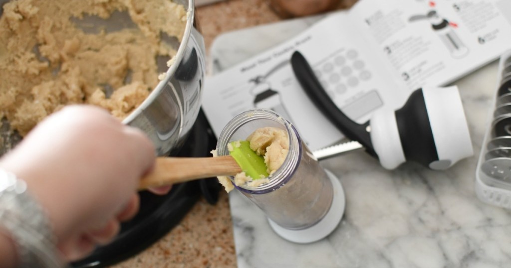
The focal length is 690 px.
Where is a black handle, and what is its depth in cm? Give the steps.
Pixel: (329, 104)
Endpoints: (291, 58), (377, 157)
Size in the image = √((377 - 291)² + (157 - 58)²) = 131 px
Physical size ≈ 13.5 cm
Depth = focal length · physical size / size in the image = 690 · 13.5 / 131 = 71.1 cm
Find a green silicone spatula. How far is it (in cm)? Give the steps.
Pixel: (205, 167)
Endpoints: (140, 180), (263, 159)
Size in the image = √((263 - 140)² + (180 - 159)²) = 125 px
Physical size ≈ 9.3 cm
Depth = focal length · physical size / size in the image = 690 · 9.3 / 125 = 51.3 cm
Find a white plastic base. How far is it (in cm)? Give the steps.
Pixel: (322, 224)
Endpoints: (291, 241), (344, 197)
Size in the image = √((344 - 291)² + (241 - 197)²) = 69 px
Physical size ≈ 6.8 cm
Depth = focal length · physical size / size in the image = 690 · 6.8 / 69 = 68.0 cm
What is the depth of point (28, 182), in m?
0.431
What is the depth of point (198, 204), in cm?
72.6
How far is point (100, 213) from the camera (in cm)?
44.6
